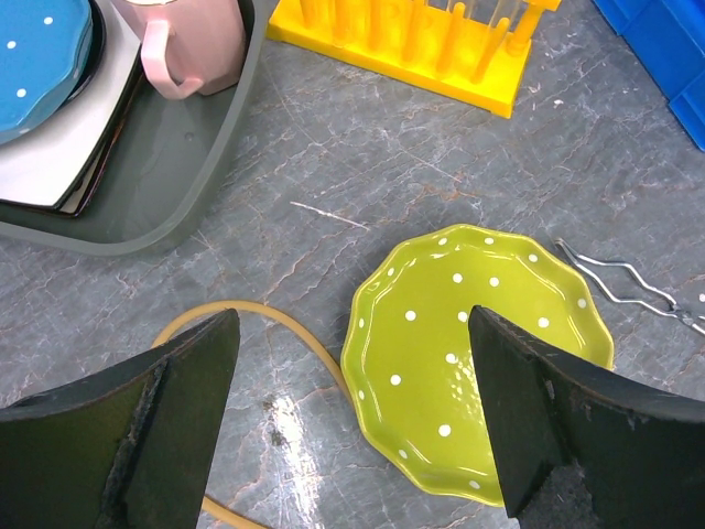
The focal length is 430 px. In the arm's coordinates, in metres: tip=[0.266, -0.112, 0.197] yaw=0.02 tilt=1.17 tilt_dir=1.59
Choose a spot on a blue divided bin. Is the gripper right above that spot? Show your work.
Blue divided bin: at (664, 30)
Spot straight below the gripper: (356, 360)
Gap right in the image ~ 0.259 m
Gap up in the image ~ 0.269 m
Image right, in the arm's axes = (cos(yaw), sin(yaw)) = (cos(0.02), sin(0.02)) = (1.000, 0.020)
Image up, in the arm's axes = (-sin(yaw), cos(yaw)) = (-0.020, 1.000)
Move = gap right * image right + gap up * image up = 0.259 * (1.000, 0.020) + 0.269 * (-0.020, 1.000) = (0.254, 0.274) m
Target = tip + move = (0.266, -0.112) + (0.254, 0.274) = (0.520, 0.162) m
Length of the move = sqrt(0.254**2 + 0.274**2) = 0.374 m
Lined up (within 0.02 m)? 0.374 >= 0.02, so no
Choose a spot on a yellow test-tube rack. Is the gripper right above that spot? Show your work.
Yellow test-tube rack: at (470, 61)
Spot straight below the gripper: (356, 360)
Gap right in the image ~ 0.100 m
Gap up in the image ~ 0.254 m
Image right, in the arm's axes = (cos(yaw), sin(yaw)) = (cos(0.02), sin(0.02)) = (1.000, 0.020)
Image up, in the arm's axes = (-sin(yaw), cos(yaw)) = (-0.020, 1.000)
Move = gap right * image right + gap up * image up = 0.100 * (1.000, 0.020) + 0.254 * (-0.020, 1.000) = (0.095, 0.256) m
Target = tip + move = (0.266, -0.112) + (0.095, 0.256) = (0.361, 0.144) m
Length of the move = sqrt(0.095**2 + 0.256**2) = 0.273 m
Lined up (within 0.02 m)? 0.273 >= 0.02, so no
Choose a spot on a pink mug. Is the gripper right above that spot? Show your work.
Pink mug: at (192, 38)
Spot straight below the gripper: (356, 360)
Gap right in the image ~ -0.117 m
Gap up in the image ~ 0.217 m
Image right, in the arm's axes = (cos(yaw), sin(yaw)) = (cos(0.02), sin(0.02)) = (1.000, 0.020)
Image up, in the arm's axes = (-sin(yaw), cos(yaw)) = (-0.020, 1.000)
Move = gap right * image right + gap up * image up = -0.117 * (1.000, 0.020) + 0.217 * (-0.020, 1.000) = (-0.121, 0.215) m
Target = tip + move = (0.266, -0.112) + (-0.121, 0.215) = (0.145, 0.103) m
Length of the move = sqrt((-0.121)**2 + 0.215**2) = 0.247 m
Lined up (within 0.02 m)? 0.247 >= 0.02, so no
